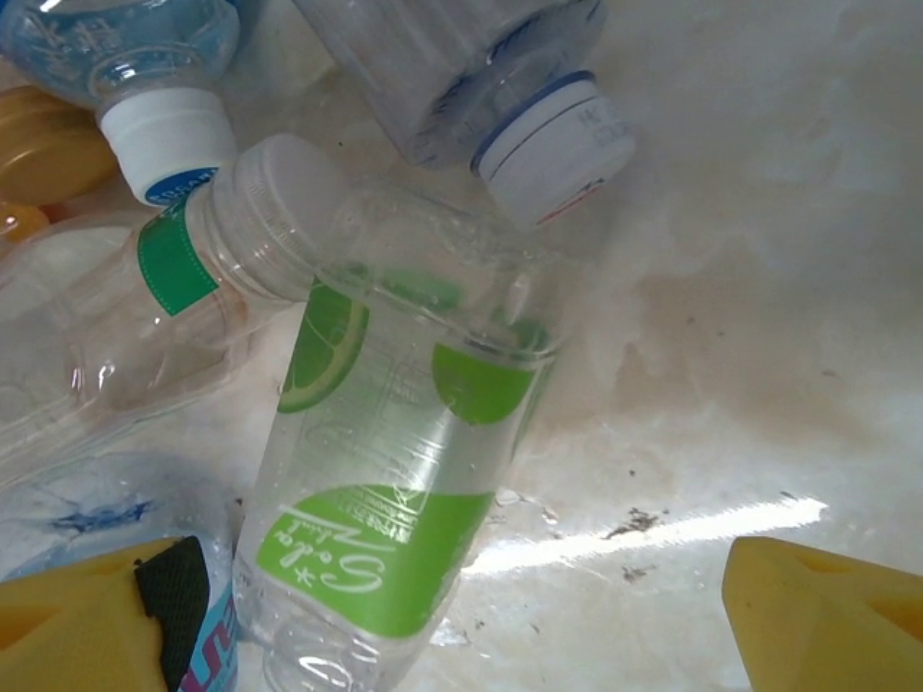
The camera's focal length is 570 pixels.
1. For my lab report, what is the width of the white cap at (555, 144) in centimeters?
About 3.0 cm
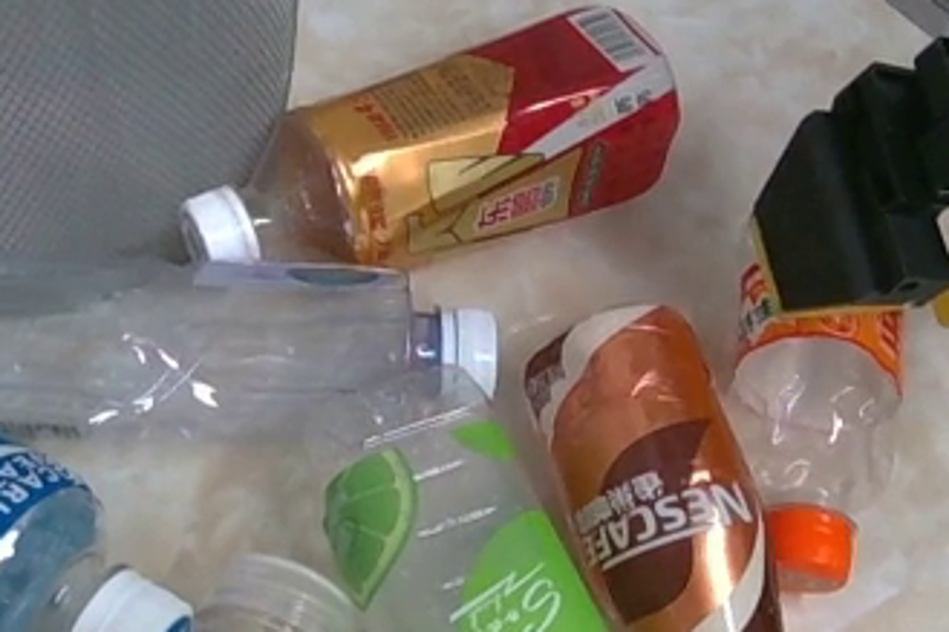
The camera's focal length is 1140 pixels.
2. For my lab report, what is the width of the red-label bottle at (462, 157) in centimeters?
About 6.2 cm
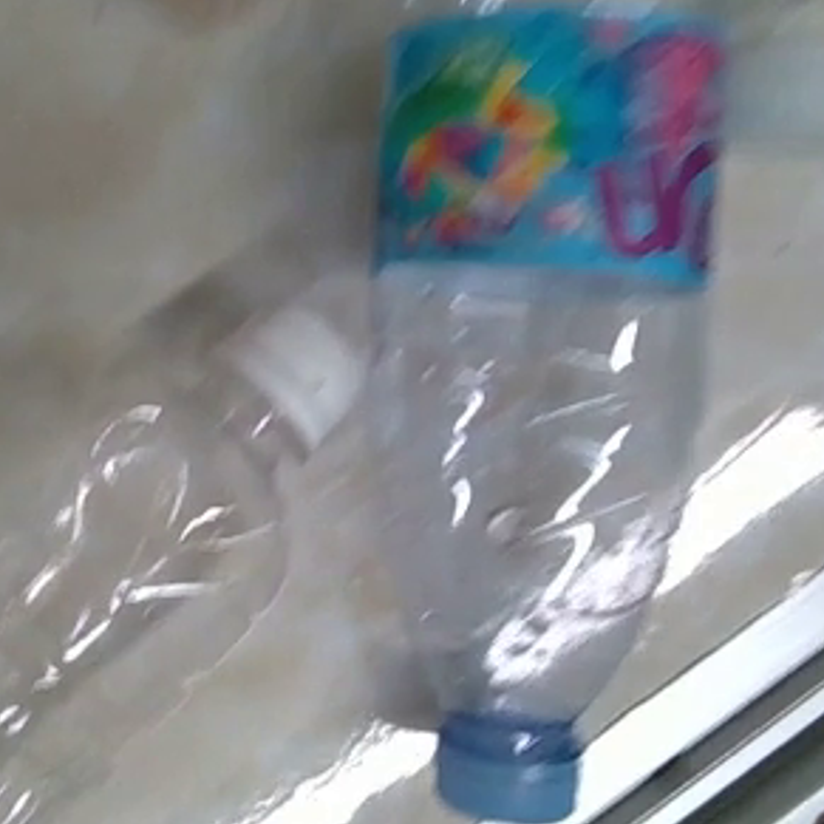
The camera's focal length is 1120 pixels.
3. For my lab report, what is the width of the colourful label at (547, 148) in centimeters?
About 6.3 cm
